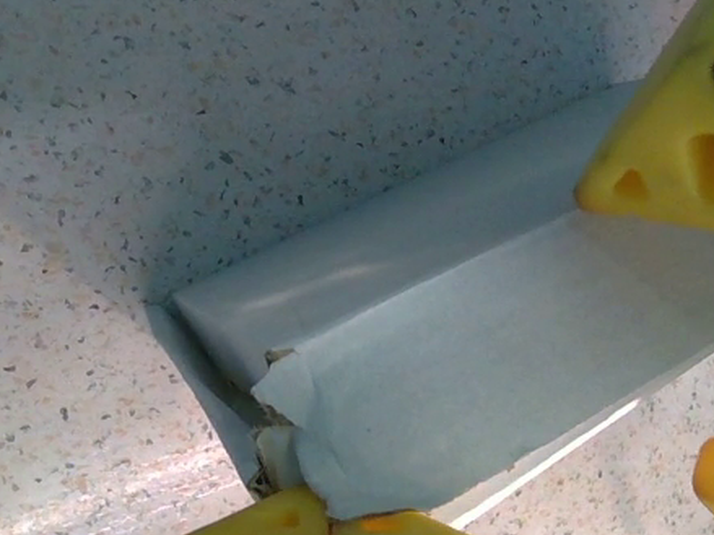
Tell me the distance from the viewpoint to pixel (670, 270). Report lengths in m.
Answer:
about 0.11m
In this picture, how far from the camera is pixel (700, 509) (m)?
Answer:
about 0.34m
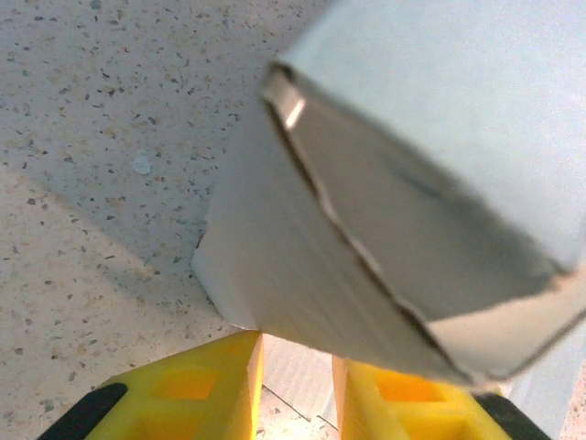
Tell me the distance from the viewpoint to pixel (71, 58). Report lengths in m.
Answer:
about 0.14m
In this picture, how far from the camera is pixel (269, 49) (m)?
Answer:
about 0.17m
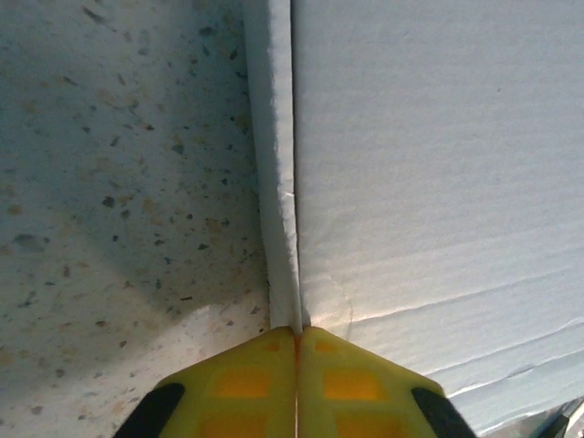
Tell me the distance from the viewpoint to pixel (320, 85). Report lengths in m.
Answer:
about 0.09m
In this picture, how far from the camera is pixel (80, 406) (m)?
Answer:
about 0.09m
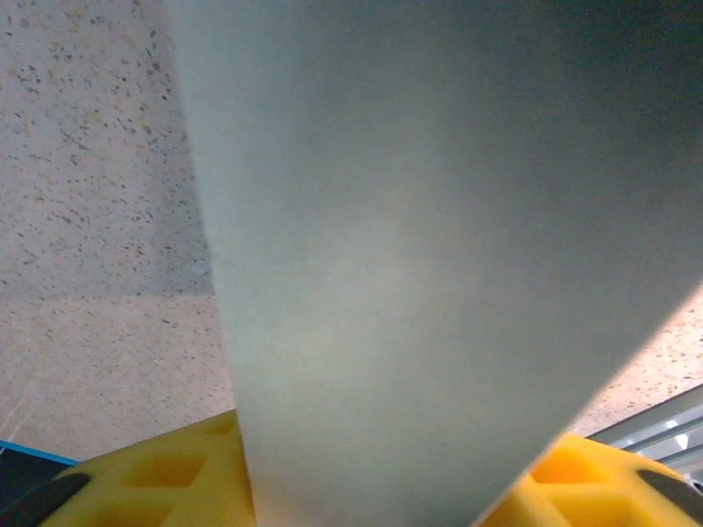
Tell me the distance from the viewpoint to pixel (75, 463). Report lengths in m.
Answer:
about 0.56m
In this picture, how far from the camera is pixel (169, 73) (m)?
Answer:
about 0.16m
